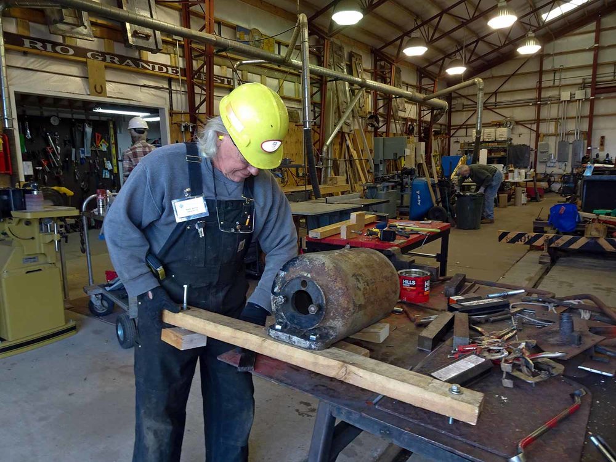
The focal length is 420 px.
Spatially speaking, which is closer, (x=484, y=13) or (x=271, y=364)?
(x=271, y=364)

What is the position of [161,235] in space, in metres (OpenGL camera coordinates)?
(-0.50, -0.02, -1.42)

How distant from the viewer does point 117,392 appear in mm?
2418

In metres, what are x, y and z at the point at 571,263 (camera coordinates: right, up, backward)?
(3.33, -0.41, -5.27)

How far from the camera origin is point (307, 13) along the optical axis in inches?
363

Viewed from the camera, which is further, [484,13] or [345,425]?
[484,13]

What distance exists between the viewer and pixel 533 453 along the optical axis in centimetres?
84

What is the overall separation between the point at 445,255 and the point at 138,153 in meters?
3.20

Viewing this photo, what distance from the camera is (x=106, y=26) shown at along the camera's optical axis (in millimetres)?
5910

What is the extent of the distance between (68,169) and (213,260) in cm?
712

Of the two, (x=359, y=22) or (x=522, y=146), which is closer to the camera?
(x=359, y=22)

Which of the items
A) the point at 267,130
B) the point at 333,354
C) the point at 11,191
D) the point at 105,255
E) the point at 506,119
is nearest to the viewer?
the point at 333,354

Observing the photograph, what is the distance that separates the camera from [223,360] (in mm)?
1232

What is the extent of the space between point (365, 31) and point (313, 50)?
2.03m

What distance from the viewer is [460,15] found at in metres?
11.4

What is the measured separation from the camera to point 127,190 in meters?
1.33

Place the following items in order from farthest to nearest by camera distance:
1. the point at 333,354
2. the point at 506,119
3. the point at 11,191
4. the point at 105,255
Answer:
the point at 506,119 → the point at 105,255 → the point at 11,191 → the point at 333,354

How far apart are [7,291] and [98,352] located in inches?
28.7

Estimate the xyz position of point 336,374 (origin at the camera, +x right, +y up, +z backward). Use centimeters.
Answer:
(7, -35, -103)

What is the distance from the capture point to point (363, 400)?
3.30ft

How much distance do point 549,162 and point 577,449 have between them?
54.8 ft

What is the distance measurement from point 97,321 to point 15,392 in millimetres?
1071

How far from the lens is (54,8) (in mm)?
5148
